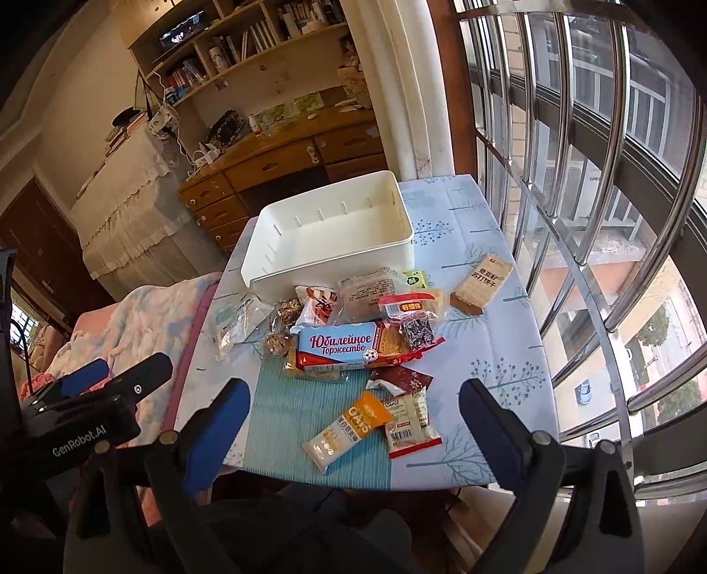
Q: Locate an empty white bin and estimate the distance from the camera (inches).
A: x=327, y=234, 24 in
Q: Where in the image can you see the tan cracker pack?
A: x=484, y=281
